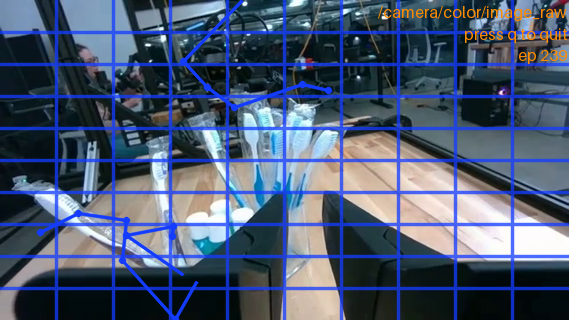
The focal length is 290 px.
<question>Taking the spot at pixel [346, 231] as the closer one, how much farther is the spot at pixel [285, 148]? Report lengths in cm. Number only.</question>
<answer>19.4</answer>
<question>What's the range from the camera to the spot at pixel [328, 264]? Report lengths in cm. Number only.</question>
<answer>34.4</answer>
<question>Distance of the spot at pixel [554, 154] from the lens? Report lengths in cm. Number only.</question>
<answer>238.7</answer>
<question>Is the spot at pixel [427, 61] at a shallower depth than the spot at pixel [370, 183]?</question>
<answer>no</answer>
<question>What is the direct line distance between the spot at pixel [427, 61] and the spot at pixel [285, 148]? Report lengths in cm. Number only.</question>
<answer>543.4</answer>
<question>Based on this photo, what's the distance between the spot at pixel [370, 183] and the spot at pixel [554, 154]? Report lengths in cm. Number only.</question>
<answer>281.1</answer>
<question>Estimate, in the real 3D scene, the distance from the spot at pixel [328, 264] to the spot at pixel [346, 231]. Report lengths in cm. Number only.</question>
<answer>28.8</answer>
